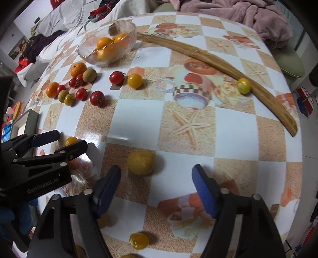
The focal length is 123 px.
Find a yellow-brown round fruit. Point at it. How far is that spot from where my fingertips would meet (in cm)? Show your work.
Where the fingertips would meet: at (157, 168), depth ≈ 12.9 cm
Yellow-brown round fruit: at (140, 162), depth ≈ 11.5 cm
Forward = object depth - fingertip depth = 11.5 - 12.9 = -1.4 cm
Right of the fingertips ≈ -1.6 cm
Down from the fingertips ≈ -1.1 cm
Distance = sqrt(forward^2 + right^2 + down^2) = sqrt((-1.4)^2 + (-1.6)^2 + (-1.1)^2) = 2.4 cm
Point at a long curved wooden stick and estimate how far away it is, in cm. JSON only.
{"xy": [218, 65], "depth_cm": 14.5}
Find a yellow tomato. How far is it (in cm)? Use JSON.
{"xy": [244, 86], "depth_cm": 12.3}
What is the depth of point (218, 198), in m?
0.066
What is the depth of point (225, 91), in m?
0.143
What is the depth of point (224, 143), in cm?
12.5
